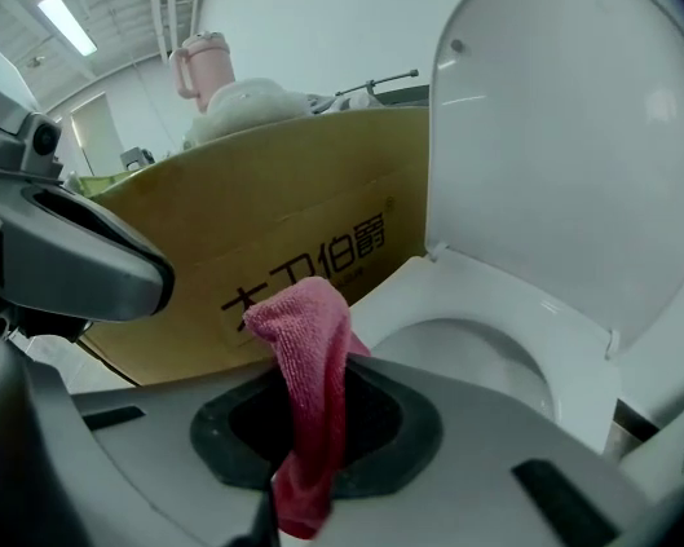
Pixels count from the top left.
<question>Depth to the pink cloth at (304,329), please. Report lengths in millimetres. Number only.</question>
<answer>80</answer>
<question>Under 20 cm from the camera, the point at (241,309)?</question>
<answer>no</answer>
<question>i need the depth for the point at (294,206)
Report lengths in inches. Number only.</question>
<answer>10</answer>
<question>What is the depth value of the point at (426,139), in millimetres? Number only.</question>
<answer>374</answer>
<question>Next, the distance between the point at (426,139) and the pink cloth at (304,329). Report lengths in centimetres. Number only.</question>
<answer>49</answer>
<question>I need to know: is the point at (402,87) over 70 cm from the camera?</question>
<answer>no</answer>
